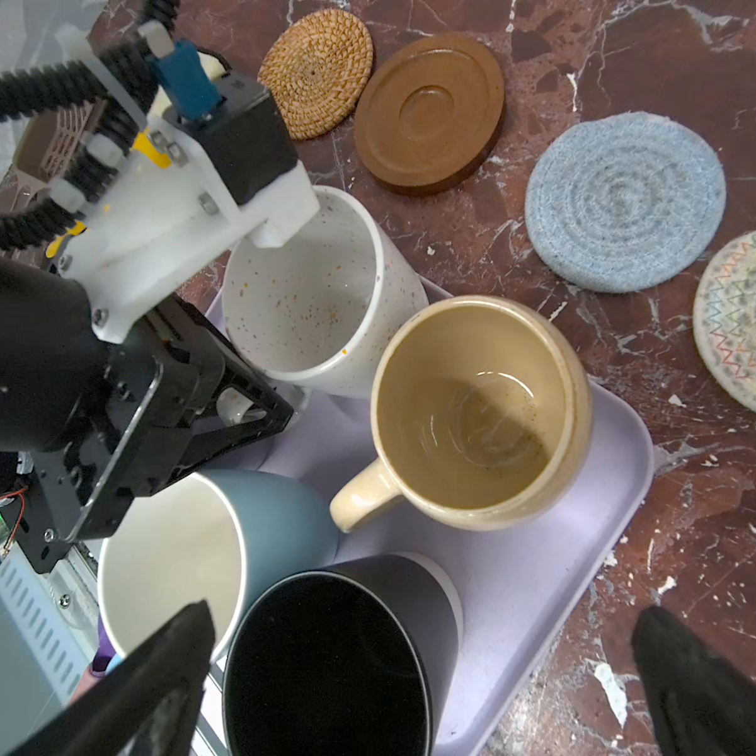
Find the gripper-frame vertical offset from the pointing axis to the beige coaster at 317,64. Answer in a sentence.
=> The up/down offset of the beige coaster at 317,64 from the tool axis, in the gripper frame, is 14.6 cm up.
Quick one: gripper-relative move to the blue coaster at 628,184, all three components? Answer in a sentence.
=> The TCP reaches the blue coaster at 628,184 after a tool-frame translation of 12.8 cm to the right, 7.1 cm up and 21.0 cm forward.
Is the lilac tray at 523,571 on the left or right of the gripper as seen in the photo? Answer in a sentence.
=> Relative to the gripper, the lilac tray is on the right.
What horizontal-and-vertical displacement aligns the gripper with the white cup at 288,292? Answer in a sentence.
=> Depth aside, aligning with the white cup at 288,292 needs a move of 7.3 cm to the left and 1.8 cm up.
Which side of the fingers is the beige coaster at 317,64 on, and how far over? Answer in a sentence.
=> The lateral offset of the beige coaster at 317,64 from the gripper fingertips is 7.5 cm to the left.
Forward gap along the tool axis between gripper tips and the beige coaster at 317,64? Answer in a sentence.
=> The approach depth from the fingertips to the beige coaster at 317,64 is about 35.4 cm.
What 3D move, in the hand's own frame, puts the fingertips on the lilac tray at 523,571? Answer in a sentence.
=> The hand-frame displacement from the fingertips to the lilac tray at 523,571 is 6.2 cm to the right, 10.9 cm down and 10.7 cm forward.
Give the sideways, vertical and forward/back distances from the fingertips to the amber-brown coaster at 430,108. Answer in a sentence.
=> My fingers reach the amber-brown coaster at 430,108 once I move 1.4 cm to the right, 11.3 cm up and 29.1 cm forward.
